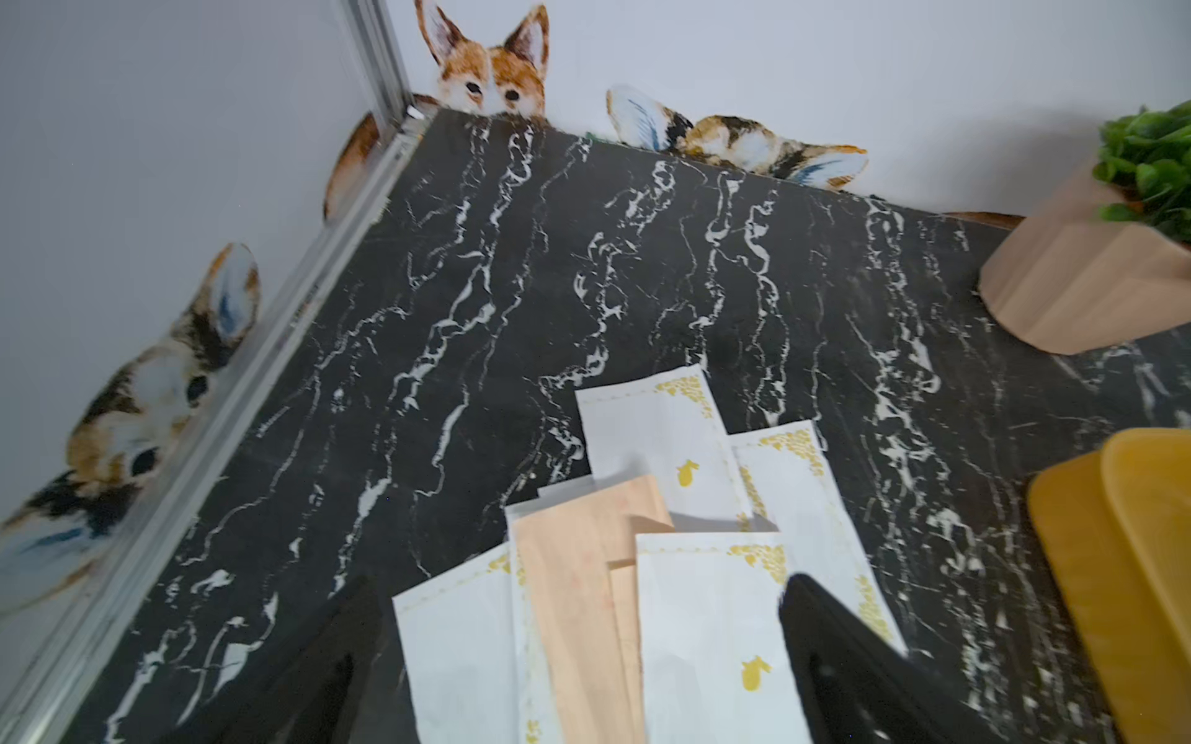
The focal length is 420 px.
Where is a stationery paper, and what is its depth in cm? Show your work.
Pixel: (453, 613)
Edges: (402, 651), (512, 644)
Apparent span = sqrt((512 - 402)^2 + (651 - 644)^2) = 110 px
Actual span ≈ 6.7 cm
Distance from the camera = focal length * actual span / apparent span = 420 * 6.7 / 110 = 25.6 cm
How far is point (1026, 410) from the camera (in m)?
0.343
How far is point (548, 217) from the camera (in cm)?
41.4
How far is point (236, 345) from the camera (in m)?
0.379
